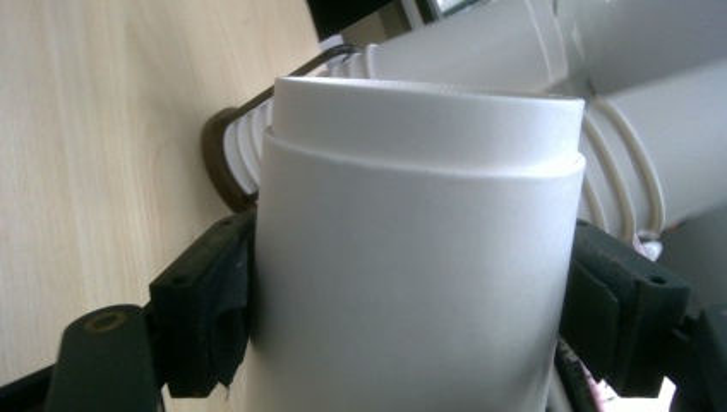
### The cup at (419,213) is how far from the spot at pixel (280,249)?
About 25mm.

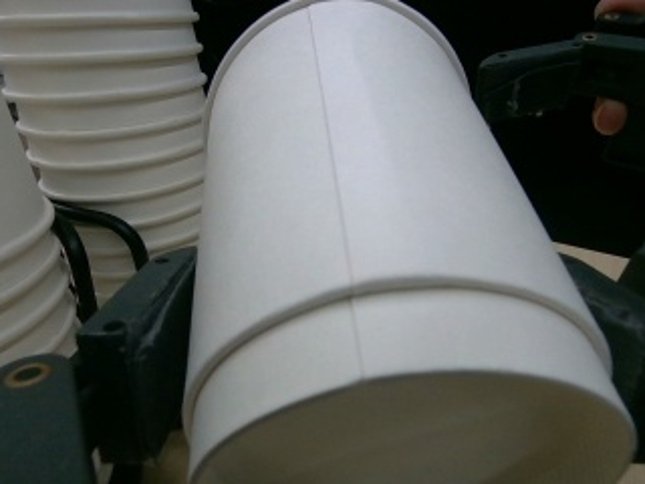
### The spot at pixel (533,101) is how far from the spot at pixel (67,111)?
About 184mm.

